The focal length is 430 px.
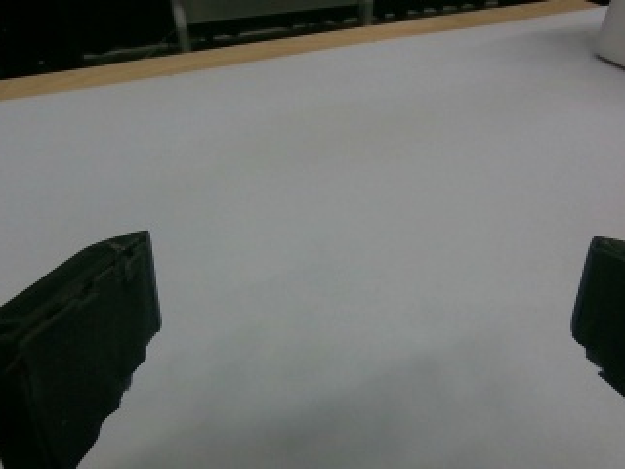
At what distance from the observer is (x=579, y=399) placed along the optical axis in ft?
0.520

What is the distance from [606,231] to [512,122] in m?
0.118

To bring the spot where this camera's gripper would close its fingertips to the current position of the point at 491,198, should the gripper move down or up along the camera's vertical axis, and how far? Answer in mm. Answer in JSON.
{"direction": "up", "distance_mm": 29}

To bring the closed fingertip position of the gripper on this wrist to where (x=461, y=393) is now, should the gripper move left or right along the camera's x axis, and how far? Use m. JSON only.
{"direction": "right", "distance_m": 0.044}

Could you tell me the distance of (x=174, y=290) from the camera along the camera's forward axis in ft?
0.650

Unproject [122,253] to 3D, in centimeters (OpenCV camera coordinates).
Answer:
(-3.5, 0.3, 7.9)

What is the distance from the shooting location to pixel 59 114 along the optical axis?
1.037ft

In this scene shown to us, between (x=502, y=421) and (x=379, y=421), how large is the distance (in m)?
0.046

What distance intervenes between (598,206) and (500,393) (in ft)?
0.476

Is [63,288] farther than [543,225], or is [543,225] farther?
[543,225]

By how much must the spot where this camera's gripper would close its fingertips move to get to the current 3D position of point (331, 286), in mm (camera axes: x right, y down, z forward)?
(-4, 17, 86)

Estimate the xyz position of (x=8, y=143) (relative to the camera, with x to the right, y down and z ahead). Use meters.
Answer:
(-0.203, -0.061, 0.288)

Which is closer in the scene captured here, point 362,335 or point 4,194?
point 362,335

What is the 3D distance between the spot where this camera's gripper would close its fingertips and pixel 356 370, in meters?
0.073

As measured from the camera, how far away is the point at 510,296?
0.194 metres

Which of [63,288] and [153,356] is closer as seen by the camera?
[63,288]

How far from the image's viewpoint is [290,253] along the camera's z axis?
215mm

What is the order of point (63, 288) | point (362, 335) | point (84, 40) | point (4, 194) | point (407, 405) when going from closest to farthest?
point (63, 288)
point (407, 405)
point (362, 335)
point (4, 194)
point (84, 40)

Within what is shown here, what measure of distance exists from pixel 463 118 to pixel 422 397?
22.4 cm

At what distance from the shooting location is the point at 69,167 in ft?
0.883

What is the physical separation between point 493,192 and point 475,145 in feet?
0.169

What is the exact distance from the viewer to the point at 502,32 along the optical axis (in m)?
0.447

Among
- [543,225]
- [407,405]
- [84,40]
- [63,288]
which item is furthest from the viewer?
[84,40]

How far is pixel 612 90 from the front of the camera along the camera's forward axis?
0.345m

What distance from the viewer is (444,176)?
0.261 m

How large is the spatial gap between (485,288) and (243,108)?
0.723 ft

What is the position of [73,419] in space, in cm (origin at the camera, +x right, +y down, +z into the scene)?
(-3.7, 2.8, 6.6)
